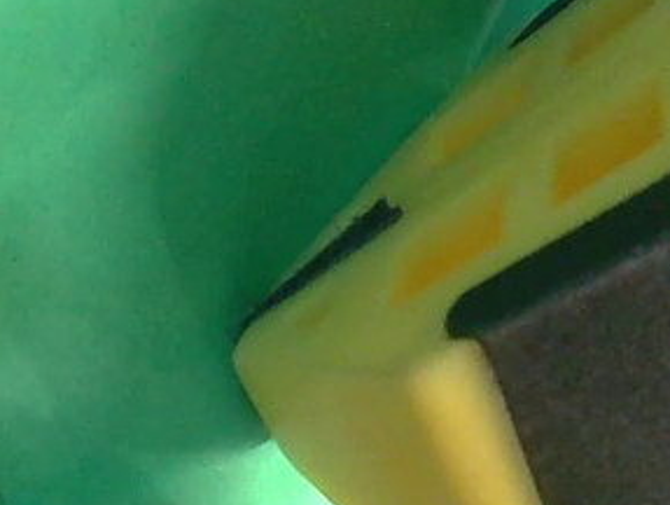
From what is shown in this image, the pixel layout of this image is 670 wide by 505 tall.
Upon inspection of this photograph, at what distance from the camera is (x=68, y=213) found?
0.074 meters

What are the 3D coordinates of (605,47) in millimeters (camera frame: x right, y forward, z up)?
(20, 71, 15)

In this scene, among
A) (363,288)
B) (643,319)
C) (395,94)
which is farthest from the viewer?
(395,94)

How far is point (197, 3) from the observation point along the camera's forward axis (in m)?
0.079

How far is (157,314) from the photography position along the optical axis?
0.262 ft

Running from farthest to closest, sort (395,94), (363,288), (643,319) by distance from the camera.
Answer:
1. (395,94)
2. (363,288)
3. (643,319)

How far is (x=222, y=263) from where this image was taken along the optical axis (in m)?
0.084

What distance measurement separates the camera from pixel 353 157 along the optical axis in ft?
0.303

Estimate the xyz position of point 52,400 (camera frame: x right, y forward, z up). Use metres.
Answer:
(-0.024, 0.075, -0.013)

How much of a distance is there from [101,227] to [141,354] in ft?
0.039

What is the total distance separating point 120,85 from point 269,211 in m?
0.019

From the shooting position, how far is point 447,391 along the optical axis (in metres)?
0.052

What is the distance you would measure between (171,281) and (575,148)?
3.7cm

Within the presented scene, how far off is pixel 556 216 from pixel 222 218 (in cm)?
3.8

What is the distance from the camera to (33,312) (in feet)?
0.239

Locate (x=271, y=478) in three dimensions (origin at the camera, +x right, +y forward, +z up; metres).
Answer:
(-0.006, 0.090, -0.023)

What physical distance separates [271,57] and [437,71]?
21mm

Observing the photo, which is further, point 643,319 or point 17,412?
point 17,412

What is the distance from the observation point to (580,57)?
7.5 cm

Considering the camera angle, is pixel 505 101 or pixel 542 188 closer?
pixel 542 188

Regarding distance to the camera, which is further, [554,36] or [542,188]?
[554,36]

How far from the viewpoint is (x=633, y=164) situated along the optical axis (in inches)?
2.03
